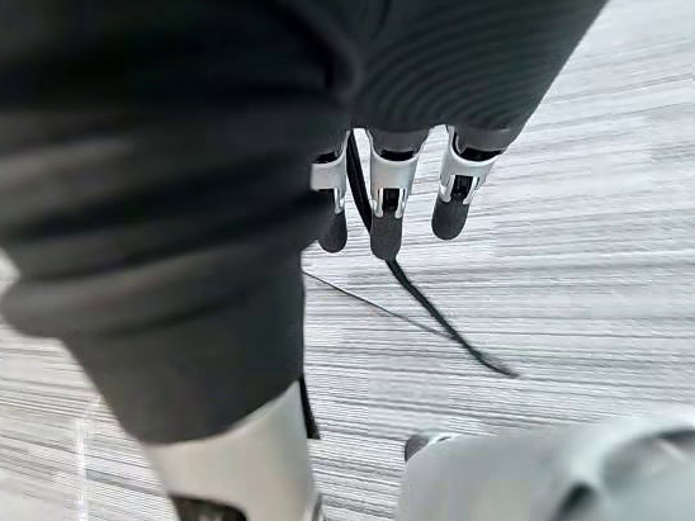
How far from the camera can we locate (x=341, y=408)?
543mm

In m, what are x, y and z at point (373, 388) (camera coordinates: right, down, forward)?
(0.037, 0.182, 0.535)

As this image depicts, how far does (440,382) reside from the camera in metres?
0.502

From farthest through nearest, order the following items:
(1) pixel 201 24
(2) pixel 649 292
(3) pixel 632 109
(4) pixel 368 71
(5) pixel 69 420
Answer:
(5) pixel 69 420, (3) pixel 632 109, (2) pixel 649 292, (4) pixel 368 71, (1) pixel 201 24

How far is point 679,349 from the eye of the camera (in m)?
0.417

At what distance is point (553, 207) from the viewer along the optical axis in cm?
52.3

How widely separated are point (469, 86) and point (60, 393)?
0.993 meters

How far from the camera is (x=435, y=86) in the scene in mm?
76

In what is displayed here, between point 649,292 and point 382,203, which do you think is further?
point 649,292

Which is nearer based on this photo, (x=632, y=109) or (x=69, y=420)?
(x=632, y=109)

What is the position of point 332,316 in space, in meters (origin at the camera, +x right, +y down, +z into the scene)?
(-0.022, 0.089, 0.602)

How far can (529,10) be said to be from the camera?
6.1cm

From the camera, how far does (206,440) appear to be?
0.205ft

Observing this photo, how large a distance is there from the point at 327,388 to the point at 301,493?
0.511 meters

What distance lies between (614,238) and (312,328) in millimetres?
439

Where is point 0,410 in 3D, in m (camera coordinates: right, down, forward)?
(-0.771, 0.334, 0.852)

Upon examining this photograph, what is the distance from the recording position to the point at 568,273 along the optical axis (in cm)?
48.7

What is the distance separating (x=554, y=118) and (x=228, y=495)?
64.8 cm

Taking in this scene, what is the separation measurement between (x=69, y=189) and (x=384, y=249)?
0.154m

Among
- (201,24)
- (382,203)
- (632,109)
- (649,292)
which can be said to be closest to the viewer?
(201,24)

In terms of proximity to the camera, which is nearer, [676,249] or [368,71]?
[368,71]

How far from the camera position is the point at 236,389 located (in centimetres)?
6.4
